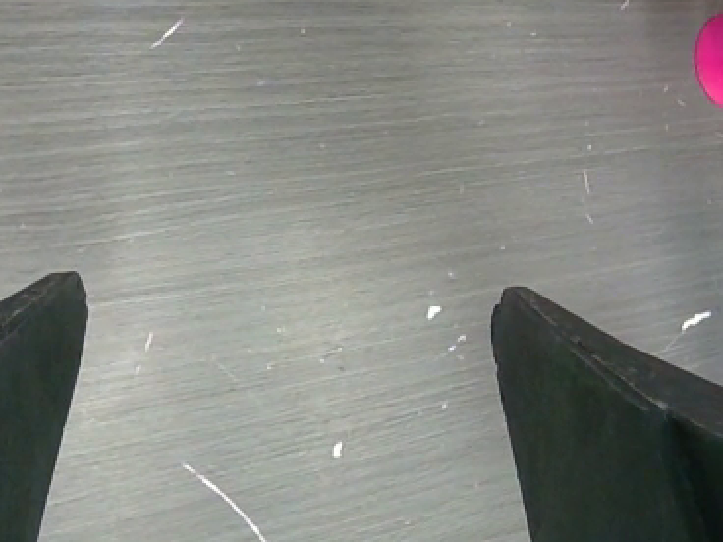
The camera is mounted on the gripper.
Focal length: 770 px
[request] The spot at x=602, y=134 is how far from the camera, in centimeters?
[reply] I'd estimate 56.6 cm.
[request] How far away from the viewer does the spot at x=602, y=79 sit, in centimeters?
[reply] 56.3 cm or so.
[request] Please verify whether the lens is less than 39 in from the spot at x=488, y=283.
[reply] yep
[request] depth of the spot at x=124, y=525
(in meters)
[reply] Around 0.435 m.
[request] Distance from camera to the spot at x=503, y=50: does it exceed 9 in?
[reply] yep
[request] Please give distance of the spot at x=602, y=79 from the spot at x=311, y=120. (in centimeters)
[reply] roughly 23.2 cm
